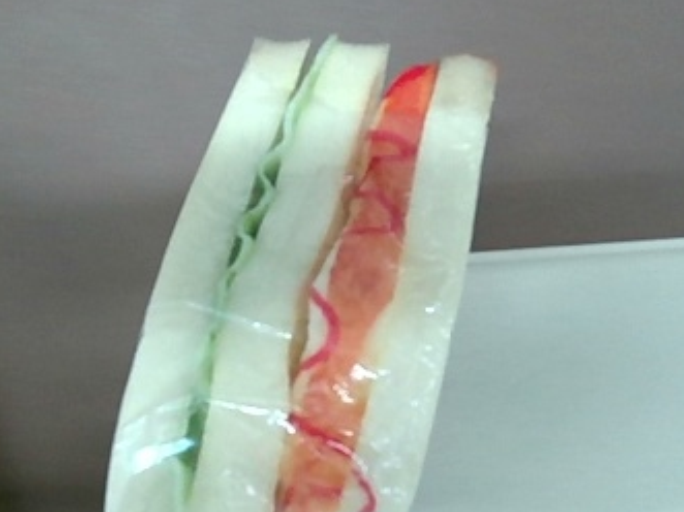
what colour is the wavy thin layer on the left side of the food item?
The wavy layer is light green.
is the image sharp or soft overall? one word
Soft
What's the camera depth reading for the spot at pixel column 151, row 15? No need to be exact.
About 25 centimetres.
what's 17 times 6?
17 times 6 is 102.
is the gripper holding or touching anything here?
No gripper fingers are visible in the photo, so I can't tell if it's touching anything.
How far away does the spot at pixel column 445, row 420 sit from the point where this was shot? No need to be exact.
About 28 centimetres.
